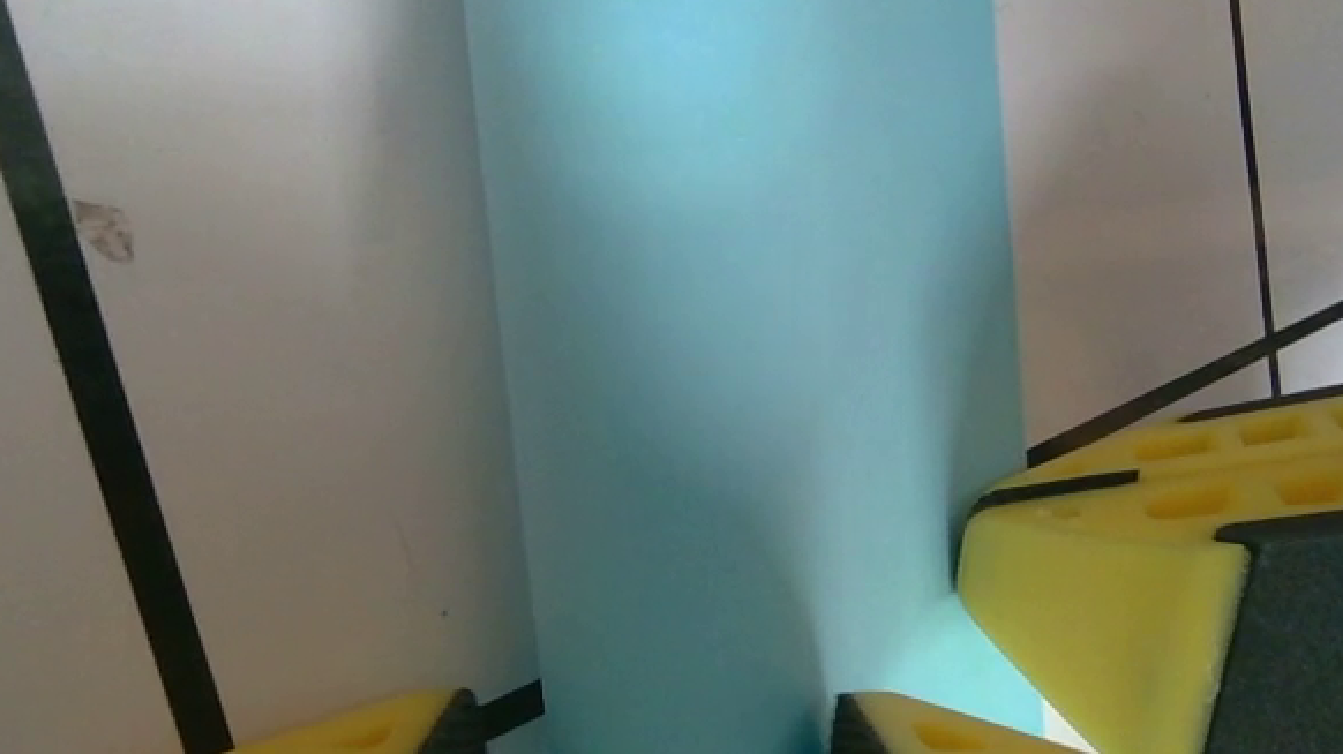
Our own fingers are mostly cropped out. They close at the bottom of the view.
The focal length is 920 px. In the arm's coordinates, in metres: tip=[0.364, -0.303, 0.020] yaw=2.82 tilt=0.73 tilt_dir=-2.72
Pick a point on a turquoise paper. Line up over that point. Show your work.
Turquoise paper: at (739, 70)
Going straight down, the gripper lands at: (633, 721)
Error right in the image ≈ 0.013 m
Error up in the image ≈ 0.071 m
Image right, in the arm's axes = (cos(yaw), sin(yaw)) = (cos(2.82), sin(2.82)) = (-0.949, 0.316)
Image up, in the arm's axes = (-sin(yaw), cos(yaw)) = (-0.316, -0.949)
Move = error right × image right + error up × image up = 0.013 × (-0.949, 0.316) + 0.071 × (-0.316, -0.949) = (-0.035, -0.063) m
Goal = tip + move = (0.364, -0.303) + (-0.035, -0.063) = (0.329, -0.366) m
Length of the move = √((-0.035)² + (-0.063)²) = 0.072 m
Lined up before moving (within 0.02 m)? 0.072 ≥ 0.02, so no
